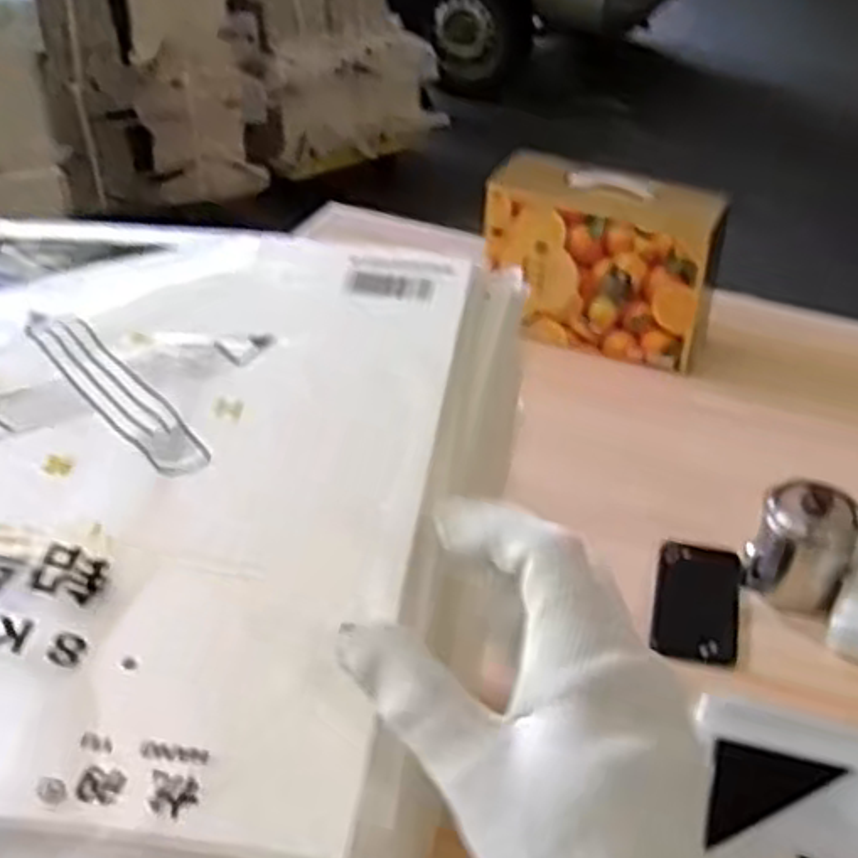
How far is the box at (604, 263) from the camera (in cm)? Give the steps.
Edges: (482, 231), (712, 282)
Real span ≈ 28.0 cm
Span in the image = √((712 - 482)² + (282 - 231)²) = 236 px
Focal length ≈ 1060 px
Depth = focal length × real span / span in the image = 1060 × 28.0 / 236 = 125.8 cm
